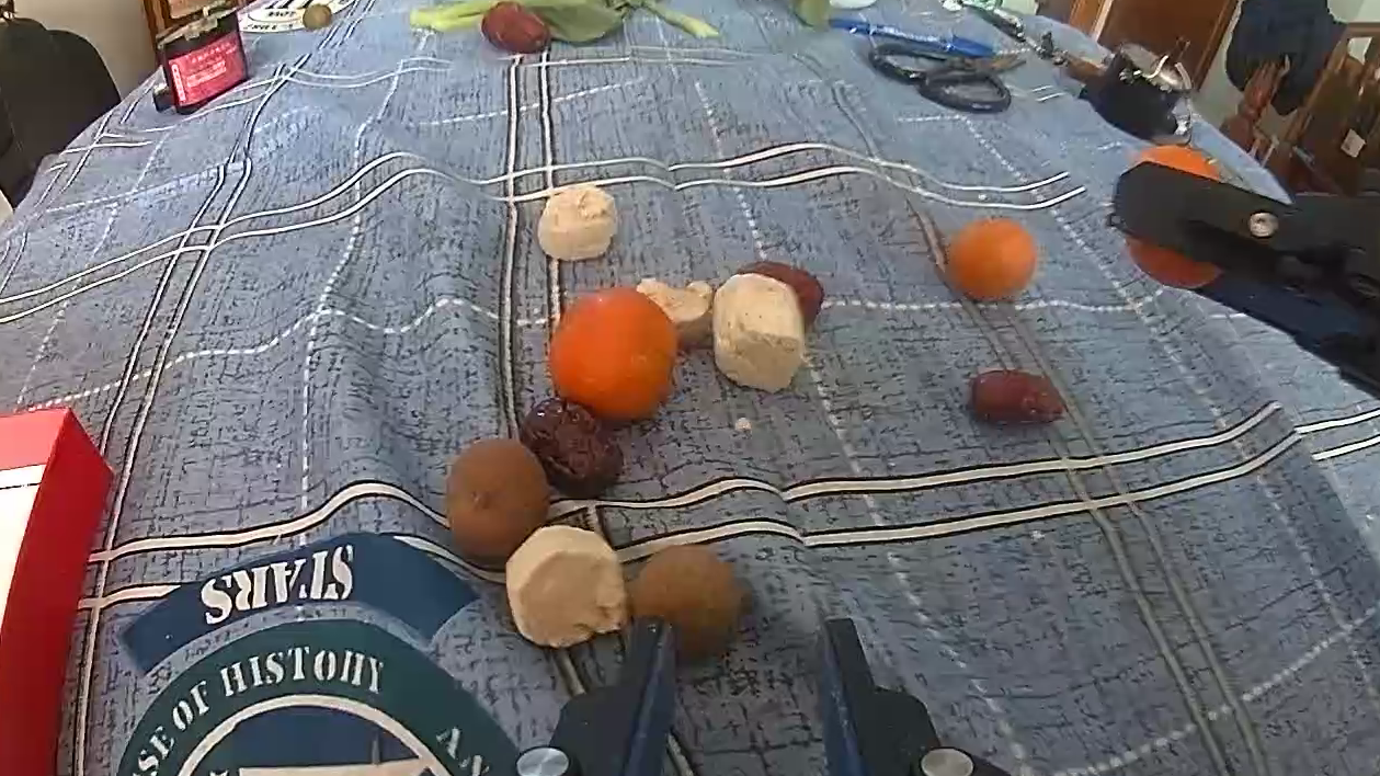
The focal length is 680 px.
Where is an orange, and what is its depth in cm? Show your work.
Pixel: (615, 341)
Opposite edges: (558, 323), (669, 379)
Size in pixels = √((669 - 558)² + (379 - 323)²) = 124 px
True size ≈ 3.1 cm
Distance = focal length × true size / size in pixels = 680 × 3.1 / 124 = 17.0 cm
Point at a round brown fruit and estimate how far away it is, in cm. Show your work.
Pixel: (499, 494)
Opposite edges: (498, 438), (498, 562)
Size in pixels = 562 - 438 = 124 px
True size ≈ 2.6 cm
Distance = focal length × true size / size in pixels = 680 × 2.6 / 124 = 14.3 cm
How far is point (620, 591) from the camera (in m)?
0.132
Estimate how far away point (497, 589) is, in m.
0.136
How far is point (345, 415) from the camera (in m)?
0.152
